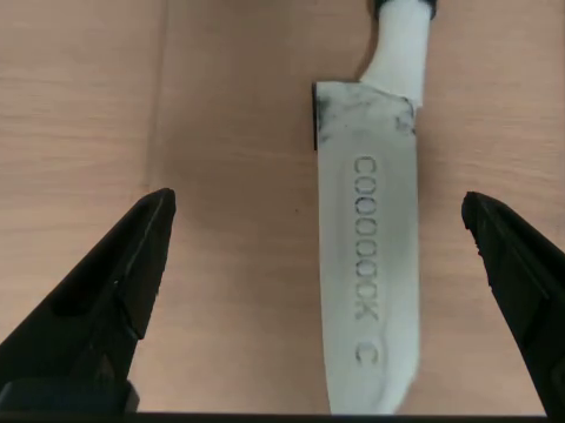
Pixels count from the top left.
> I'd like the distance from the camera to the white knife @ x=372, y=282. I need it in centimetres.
15.4
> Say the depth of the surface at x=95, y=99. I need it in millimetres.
176
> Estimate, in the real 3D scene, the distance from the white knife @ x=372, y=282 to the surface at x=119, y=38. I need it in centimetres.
16.0
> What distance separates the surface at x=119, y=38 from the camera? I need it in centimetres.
17.9
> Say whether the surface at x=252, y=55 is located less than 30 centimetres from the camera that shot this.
Yes.
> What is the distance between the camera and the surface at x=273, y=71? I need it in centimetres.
17.3
